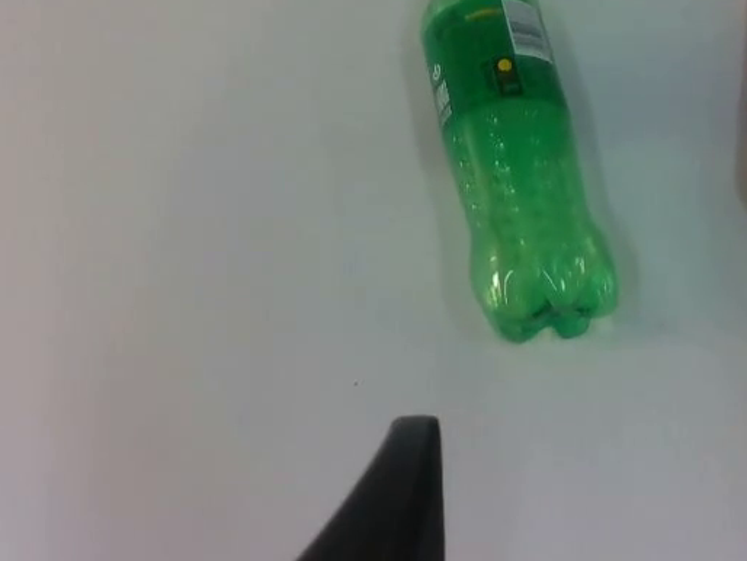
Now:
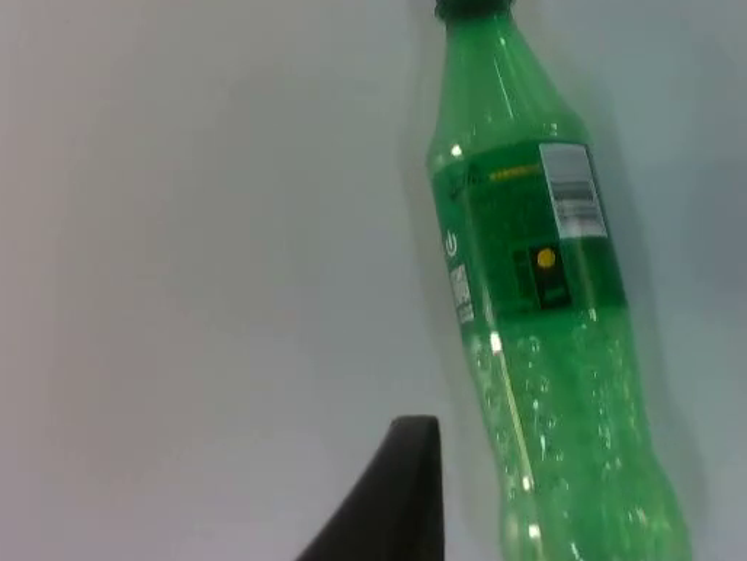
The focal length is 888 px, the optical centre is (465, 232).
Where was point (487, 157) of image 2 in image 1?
[463, 5]
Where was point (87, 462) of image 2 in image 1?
[150, 260]
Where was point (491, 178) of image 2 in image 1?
[466, 18]
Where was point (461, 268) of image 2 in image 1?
[443, 84]
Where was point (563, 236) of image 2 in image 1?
[517, 52]
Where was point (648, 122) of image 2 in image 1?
[590, 25]
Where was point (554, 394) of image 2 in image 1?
[509, 153]
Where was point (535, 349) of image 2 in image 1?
[495, 121]
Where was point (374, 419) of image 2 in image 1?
[376, 228]
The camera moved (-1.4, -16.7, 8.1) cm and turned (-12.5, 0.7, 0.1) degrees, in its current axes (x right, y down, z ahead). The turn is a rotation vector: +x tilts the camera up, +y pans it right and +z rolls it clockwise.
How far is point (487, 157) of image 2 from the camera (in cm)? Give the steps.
Same point in image 1: (463, 5)
Lens distortion: small
With the camera's turn undone = (463, 5) rotated by (12.5, -0.7, -0.1) degrees = (451, -217)
Parallax in y = -217 - 157 = -374 px
Pixels from centre = -217 - 232 = -449 px
Depth = (focal length * move down - pixels from centre * move ahead) / parallax = (888 * (-16.7) - (-449) * 8.1) / (-374) = (-14829.6 - (-3636.9)) / (-374) = -11192.7 / (-374) = 29.9 cm
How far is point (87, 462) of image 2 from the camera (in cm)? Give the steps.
Same point in image 1: (150, 260)
Lens distortion: small
With the camera's turn undone = (150, 260) rotated by (12.5, -0.7, -0.1) degrees = (132, 65)
Parallax in y = 65 - 462 = -397 px
Pixels from centre = 65 - 232 = -167 px
Depth = (focal length * move down - pixels from centre * move ahead) / parallax = (888 * (-16.7) - (-167) * 8.1) / (-397) = (-14829.6 - (-1352.7)) / (-397) = -13476.9 / (-397) = 33.9 cm
